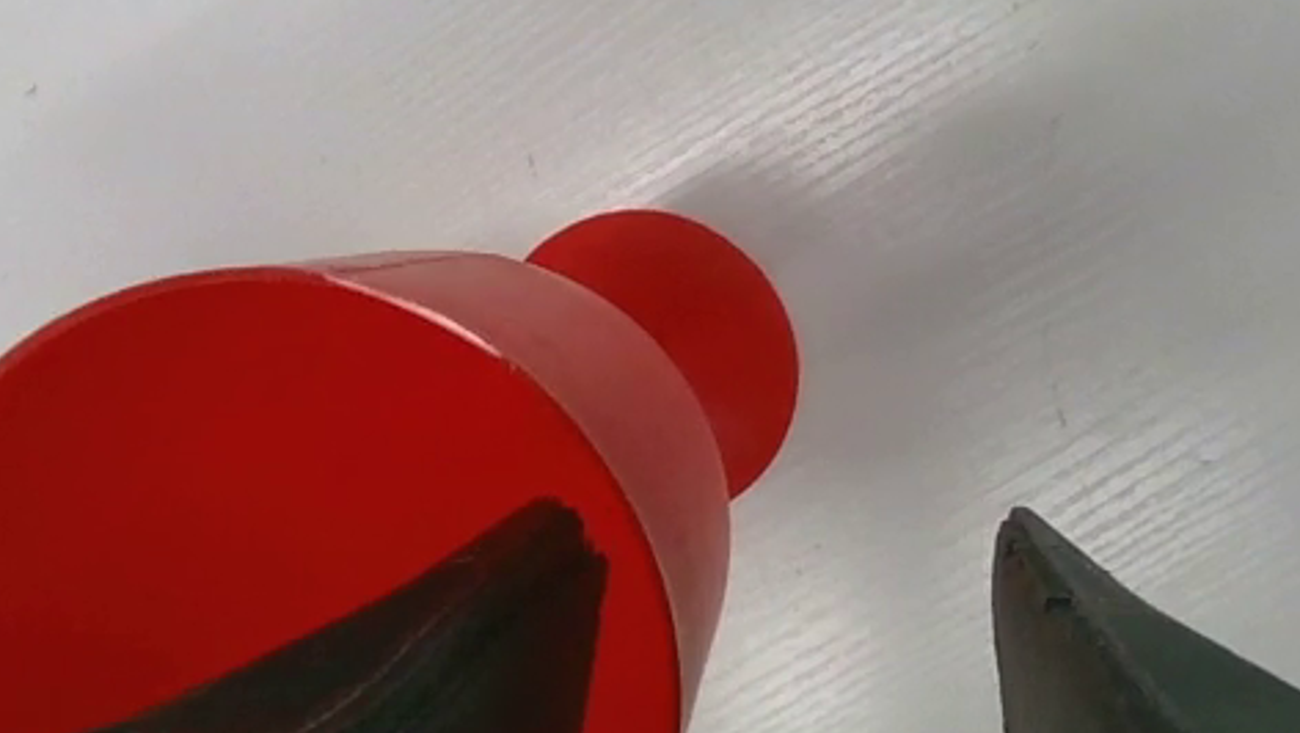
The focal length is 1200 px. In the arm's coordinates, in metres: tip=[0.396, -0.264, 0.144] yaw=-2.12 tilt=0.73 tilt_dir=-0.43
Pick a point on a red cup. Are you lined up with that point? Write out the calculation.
Red cup: at (263, 431)
Going straight down, the gripper lands at: (870, 367)
Gap right in the picture ≈ -0.049 m
Gap up in the picture ≈ 0.017 m, ignoring height (the point only appears below the landing spot because of the viewpoint)
Picture right, in the arm's axes = (cos(yaw), sin(yaw)) = (cos(-2.12), sin(-2.12)) = (-0.522, -0.853)
Picture up, in the arm's axes = (-sin(yaw), cos(yaw)) = (0.853, -0.522)
Move = gap right × picture right + gap up × picture up = -0.049 × (-0.522, -0.853) + 0.017 × (0.853, -0.522) = (0.040, 0.033) m
New position = tip + move = (0.396, -0.264) + (0.040, 0.033) = (0.436, -0.231) m
Length of the move = √(0.040² + 0.033²) = 0.052 m
Lined up (within 0.02 m)? 0.052 ≥ 0.02, so no
